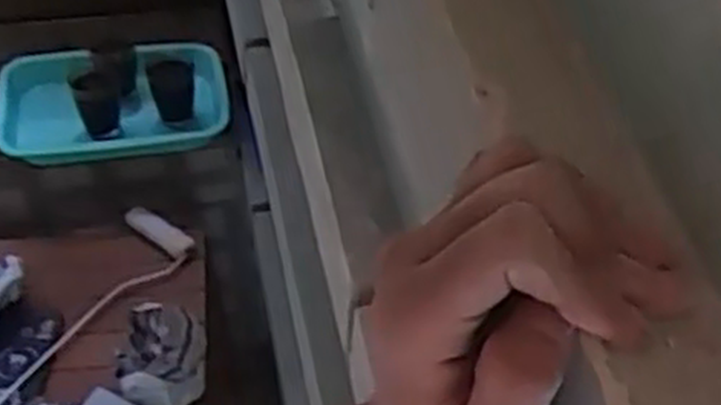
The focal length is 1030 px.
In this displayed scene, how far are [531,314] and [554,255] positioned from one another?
16 mm

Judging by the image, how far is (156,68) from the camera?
4.670ft

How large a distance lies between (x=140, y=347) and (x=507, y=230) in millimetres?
1009

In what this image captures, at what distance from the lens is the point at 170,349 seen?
3.951 ft

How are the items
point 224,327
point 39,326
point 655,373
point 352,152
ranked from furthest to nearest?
1. point 224,327
2. point 39,326
3. point 352,152
4. point 655,373

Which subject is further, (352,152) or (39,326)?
(39,326)

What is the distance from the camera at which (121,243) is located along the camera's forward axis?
1.424 meters

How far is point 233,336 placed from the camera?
1.748 meters

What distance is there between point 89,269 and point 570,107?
3.866ft

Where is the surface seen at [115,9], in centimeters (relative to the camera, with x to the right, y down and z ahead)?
(-35.9, -28.3, 155.8)

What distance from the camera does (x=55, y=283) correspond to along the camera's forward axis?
140.6 cm

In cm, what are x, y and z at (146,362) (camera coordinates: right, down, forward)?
(-24.6, 18.6, 119.6)

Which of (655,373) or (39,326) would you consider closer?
(655,373)

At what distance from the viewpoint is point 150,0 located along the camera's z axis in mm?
1537

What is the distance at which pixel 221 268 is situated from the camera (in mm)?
1679

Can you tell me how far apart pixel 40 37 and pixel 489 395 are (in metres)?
1.460

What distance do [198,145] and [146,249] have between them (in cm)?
16.0

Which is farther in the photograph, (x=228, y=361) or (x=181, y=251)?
(x=228, y=361)

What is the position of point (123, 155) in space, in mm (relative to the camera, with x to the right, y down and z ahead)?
(-319, -63, 1419)

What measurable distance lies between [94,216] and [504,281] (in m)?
1.275

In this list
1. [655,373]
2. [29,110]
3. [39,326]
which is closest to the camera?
[655,373]

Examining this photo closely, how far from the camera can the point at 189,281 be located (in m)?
1.411

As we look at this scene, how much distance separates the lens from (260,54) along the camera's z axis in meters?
1.171
